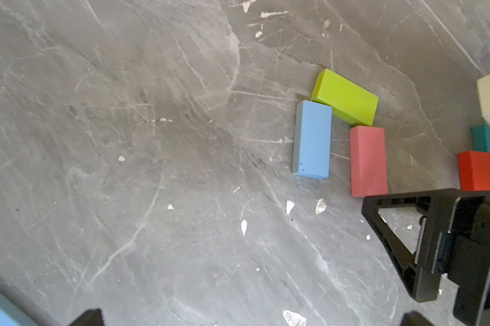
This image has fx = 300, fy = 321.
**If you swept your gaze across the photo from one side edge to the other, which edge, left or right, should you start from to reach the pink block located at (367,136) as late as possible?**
left

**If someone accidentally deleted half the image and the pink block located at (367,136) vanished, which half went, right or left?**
right

